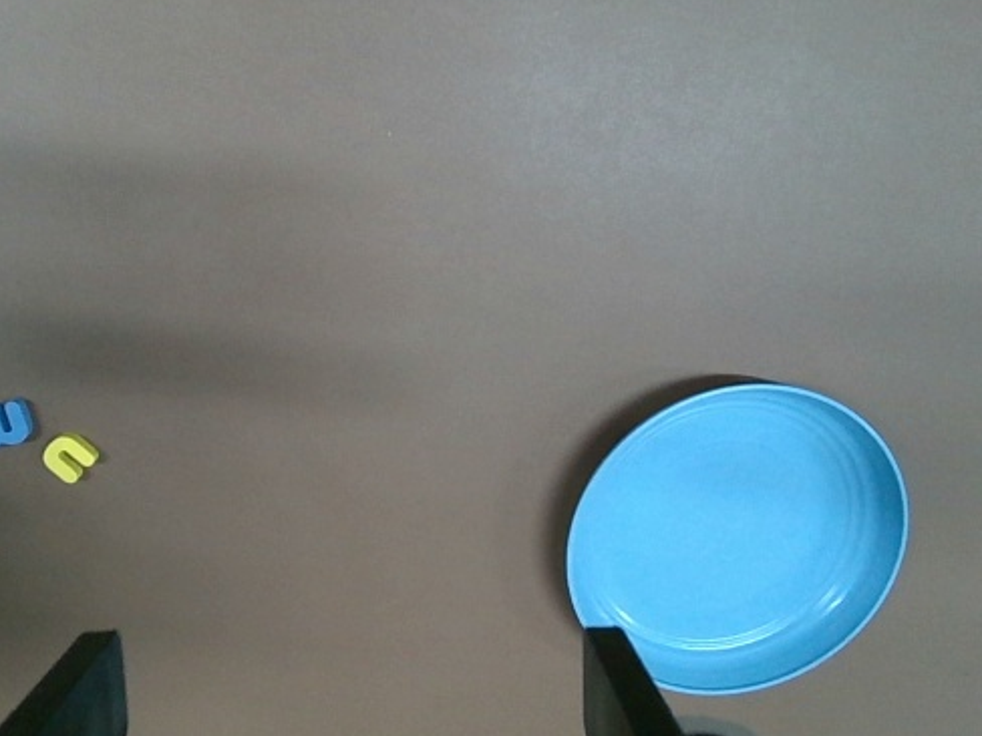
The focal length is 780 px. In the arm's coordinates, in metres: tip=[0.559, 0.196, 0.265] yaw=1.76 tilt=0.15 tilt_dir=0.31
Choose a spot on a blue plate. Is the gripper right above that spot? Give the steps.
Blue plate: at (739, 539)
Going straight down, the gripper lands at: (373, 338)
Gap right in the image ≈ 0.214 m
Gap up in the image ≈ -0.126 m
Image right, in the arm's axes = (cos(yaw), sin(yaw)) = (cos(1.76), sin(1.76)) = (-0.188, 0.982)
Image up, in the arm's axes = (-sin(yaw), cos(yaw)) = (-0.982, -0.188)
Move = gap right * image right + gap up * image up = 0.214 * (-0.188, 0.982) + (-0.126) * (-0.982, -0.188) = (0.083, 0.234) m
New position = tip + move = (0.559, 0.196) + (0.083, 0.234) = (0.642, 0.430) m
Distance to move = sqrt(0.083^2 + 0.234^2) = 0.248 m
Lined up (within 0.02 m)? 0.248 >= 0.02, so no
